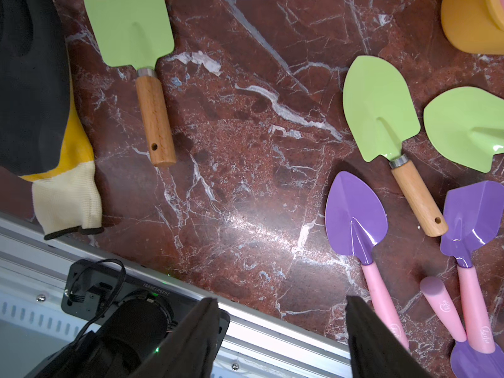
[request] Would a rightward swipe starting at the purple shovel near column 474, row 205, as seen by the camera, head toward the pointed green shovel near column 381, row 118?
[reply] no
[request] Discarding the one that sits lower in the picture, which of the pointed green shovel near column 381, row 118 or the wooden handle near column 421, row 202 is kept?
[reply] the pointed green shovel
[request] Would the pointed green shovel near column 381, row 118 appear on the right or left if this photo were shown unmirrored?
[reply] right
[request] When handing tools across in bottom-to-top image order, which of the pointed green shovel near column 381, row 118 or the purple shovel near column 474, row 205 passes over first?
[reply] the purple shovel
